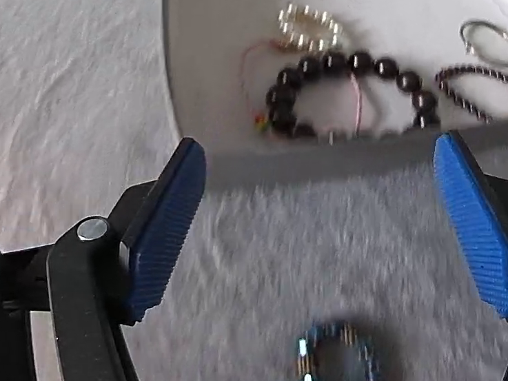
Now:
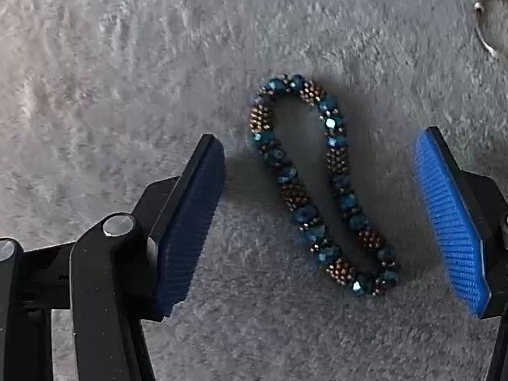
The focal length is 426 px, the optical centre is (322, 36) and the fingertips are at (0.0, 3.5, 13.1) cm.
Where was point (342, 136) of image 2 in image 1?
[377, 370]
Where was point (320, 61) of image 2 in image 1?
[354, 299]
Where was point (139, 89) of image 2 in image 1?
[186, 337]
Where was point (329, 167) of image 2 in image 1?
out of view
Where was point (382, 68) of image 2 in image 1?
[408, 296]
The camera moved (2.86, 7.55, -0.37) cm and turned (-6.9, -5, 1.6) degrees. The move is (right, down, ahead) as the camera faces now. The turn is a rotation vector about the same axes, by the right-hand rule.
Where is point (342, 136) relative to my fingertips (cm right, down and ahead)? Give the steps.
Same point in image 1: (377, 370)
Lens distortion: too large to triangulate
Depth by eye ≈ 13.5 cm
Right of the camera = (x - centre x) * depth / focal length = (342 - 322) * 13.5 / 426 = 0.6 cm
Down from the camera = (y - centre y) * depth / focal length = (136 - 36) * 13.5 / 426 = 3.2 cm
Offset = (right, down, depth) - fingertips = (0.6, 3.2, 13.5) - (0.0, 3.5, 13.1) = (0.6, -0.3, 0.4) cm
Between the fingers? yes
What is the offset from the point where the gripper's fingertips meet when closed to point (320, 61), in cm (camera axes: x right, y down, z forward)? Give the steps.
Same point in image 1: (354, 299)
Lens distortion: too large to triangulate
Depth by eye ≈ 15.8 cm
Right of the camera = (x - centre x) * depth / focal length = (320 - 322) * 15.8 / 426 = -0.1 cm
Down from the camera = (y - centre y) * depth / focal length = (61 - 36) * 15.8 / 426 = 0.9 cm
Offset = (right, down, depth) - fingertips = (-0.1, 0.9, 15.8) - (0.0, 3.5, 13.1) = (-0.1, -2.6, 2.7) cm
Between the fingers? no
